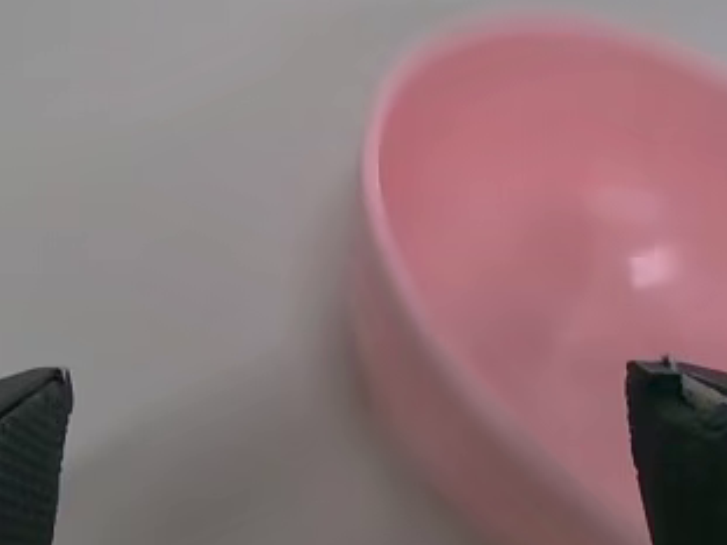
Query: Report the depth value at the pink bowl at 655,298. (in centimetres) No need to be exact. Just the number.
Result: 24
Query: From this vantage point, how far off is the point at 438,340 in centimetres? No need to be exact. Just the number.
Result: 16
Query: How far does the point at 321,319 lie from the point of view of this shot in centimetres? No need to be exact. Just the number.
Result: 20
Query: how far apart the point at 410,288 and the pink bowl at 655,298
(in centimetres) No need to be exact. Just the number.
Result: 11
Query: Tell me the distance from the viewpoint to the point at 232,417. (in centimetres) No need to be exact. Just the number.
Result: 18
Query: Checking: how far is the point at 410,288 from my camera right now in centimetres? No need to be exact. Just the number.
Result: 16
Query: what is distance of the point at 622,202 to the camera
(in centimetres) No need to be exact. Just the number.
Result: 25
Query: Estimate how far from the lens the point at 106,300 is. (in centimetres) No need to be exact. Just the number.
Result: 19
